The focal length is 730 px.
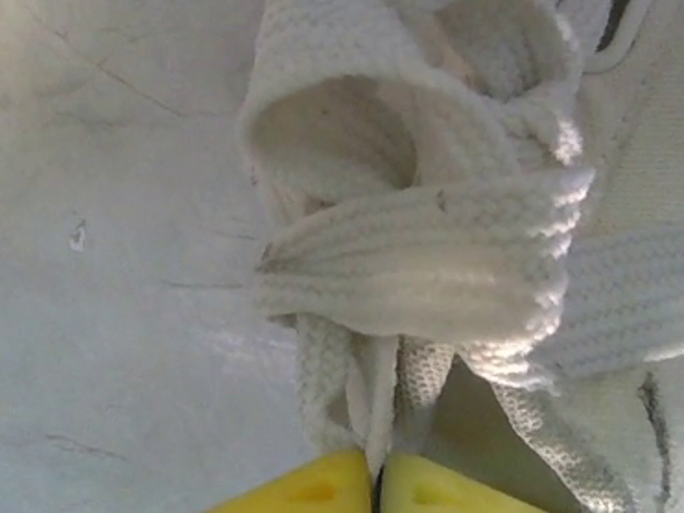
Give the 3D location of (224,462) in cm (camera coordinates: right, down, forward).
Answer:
(-3.5, 6.2, 22.3)

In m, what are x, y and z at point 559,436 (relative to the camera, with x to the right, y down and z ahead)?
(0.030, 0.024, 0.099)

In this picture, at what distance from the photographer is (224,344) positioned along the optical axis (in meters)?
0.213

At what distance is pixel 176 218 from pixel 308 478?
0.138 m

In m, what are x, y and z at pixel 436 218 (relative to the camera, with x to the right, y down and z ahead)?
(0.010, -0.004, 0.077)

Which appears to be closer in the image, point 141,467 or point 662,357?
point 662,357

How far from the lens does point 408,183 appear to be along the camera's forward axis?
8.6 centimetres

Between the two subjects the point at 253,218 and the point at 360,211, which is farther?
the point at 253,218

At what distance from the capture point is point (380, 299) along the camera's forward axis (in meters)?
0.084

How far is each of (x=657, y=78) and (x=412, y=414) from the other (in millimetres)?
63

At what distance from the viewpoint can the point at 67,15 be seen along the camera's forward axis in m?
0.208

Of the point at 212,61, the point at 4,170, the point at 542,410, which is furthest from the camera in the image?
the point at 4,170

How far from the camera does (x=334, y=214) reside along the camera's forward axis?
0.277 ft

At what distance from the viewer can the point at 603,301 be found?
0.101 metres

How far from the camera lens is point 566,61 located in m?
0.090

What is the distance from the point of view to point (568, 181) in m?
0.073

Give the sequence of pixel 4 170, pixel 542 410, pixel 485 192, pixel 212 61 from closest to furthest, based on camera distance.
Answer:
pixel 485 192 → pixel 542 410 → pixel 212 61 → pixel 4 170

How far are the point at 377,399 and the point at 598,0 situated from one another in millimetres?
67

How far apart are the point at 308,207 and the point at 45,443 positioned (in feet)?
0.651

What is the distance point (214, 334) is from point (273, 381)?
0.073 ft

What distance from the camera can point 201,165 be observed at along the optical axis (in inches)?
7.96

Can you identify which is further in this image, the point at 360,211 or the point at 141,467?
the point at 141,467

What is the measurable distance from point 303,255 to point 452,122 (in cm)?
2.5
